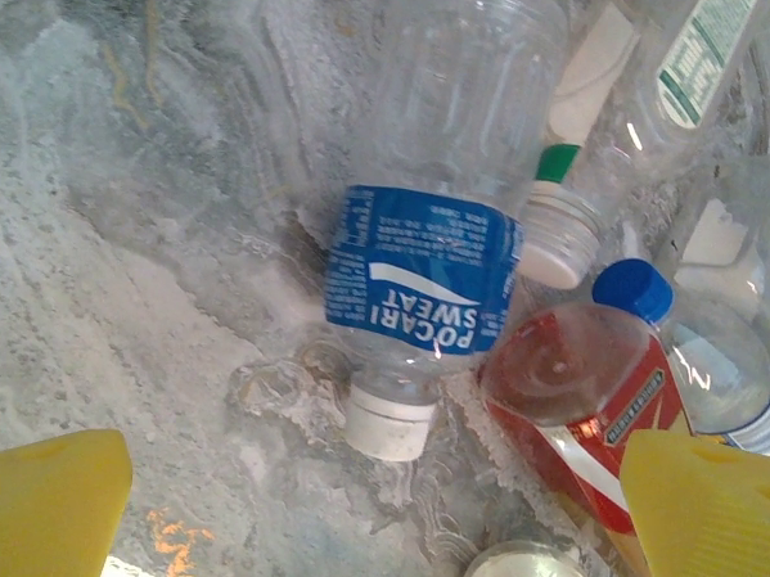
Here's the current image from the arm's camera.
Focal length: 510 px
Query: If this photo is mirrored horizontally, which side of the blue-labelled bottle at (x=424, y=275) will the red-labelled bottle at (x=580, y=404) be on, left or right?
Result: Left
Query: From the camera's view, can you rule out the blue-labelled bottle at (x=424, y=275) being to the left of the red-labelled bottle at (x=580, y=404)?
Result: No
